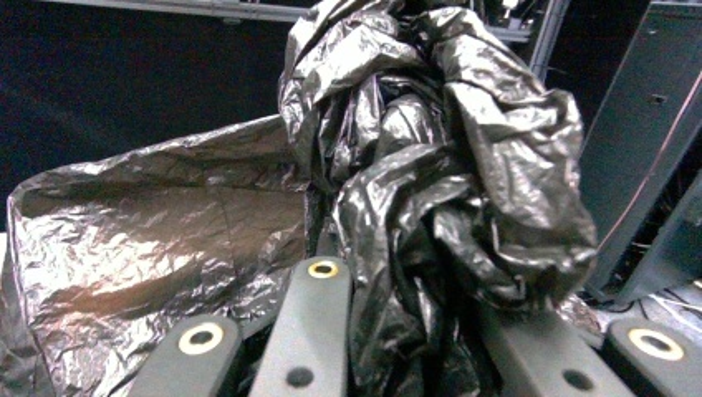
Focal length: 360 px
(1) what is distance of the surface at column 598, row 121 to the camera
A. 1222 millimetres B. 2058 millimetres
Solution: A
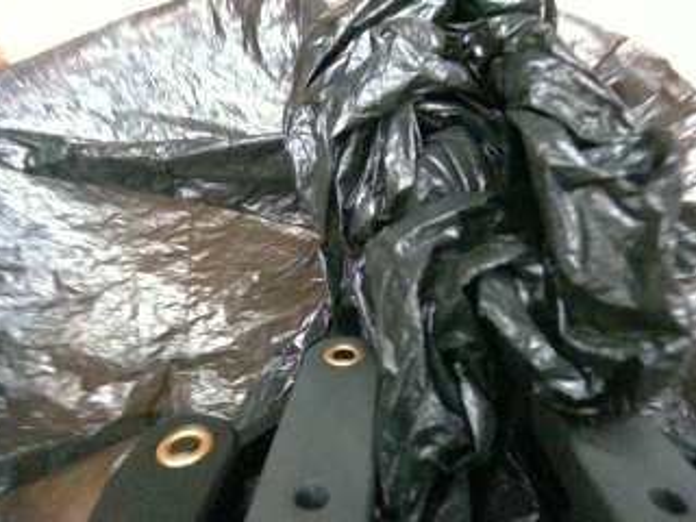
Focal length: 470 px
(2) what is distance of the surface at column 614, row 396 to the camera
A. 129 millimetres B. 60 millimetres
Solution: B
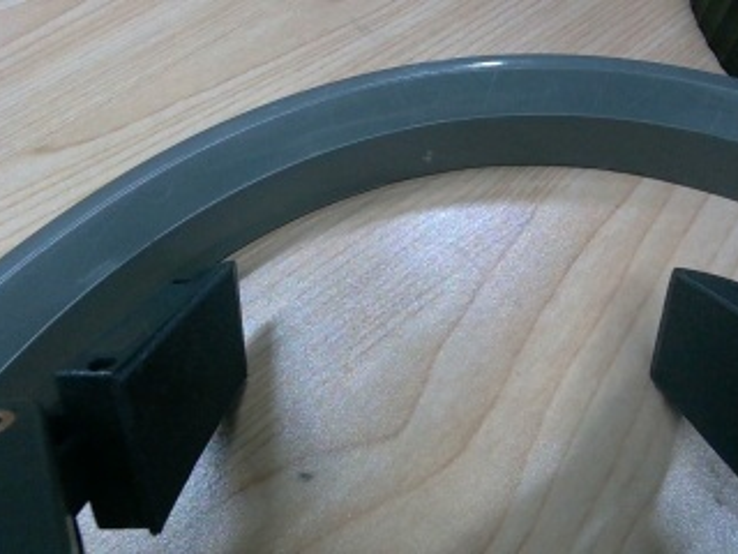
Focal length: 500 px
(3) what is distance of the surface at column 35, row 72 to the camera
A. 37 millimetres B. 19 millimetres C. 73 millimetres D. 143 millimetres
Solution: D
